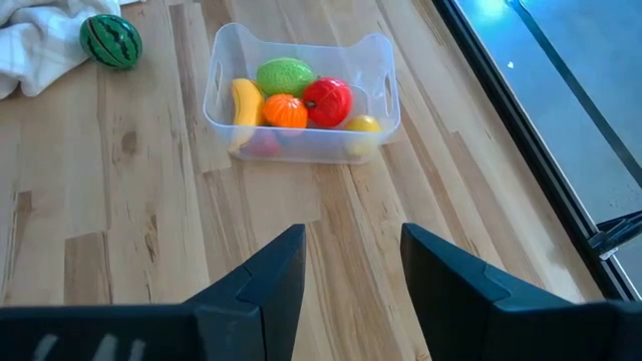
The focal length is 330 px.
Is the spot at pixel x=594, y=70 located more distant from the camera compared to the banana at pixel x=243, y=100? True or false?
True.
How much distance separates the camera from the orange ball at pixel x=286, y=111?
37.1cm.
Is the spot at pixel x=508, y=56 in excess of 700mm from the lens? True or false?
True.
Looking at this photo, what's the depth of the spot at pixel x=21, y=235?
32.3cm.
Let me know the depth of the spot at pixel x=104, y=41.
38.3cm.
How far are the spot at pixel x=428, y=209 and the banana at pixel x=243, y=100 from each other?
25.2cm.
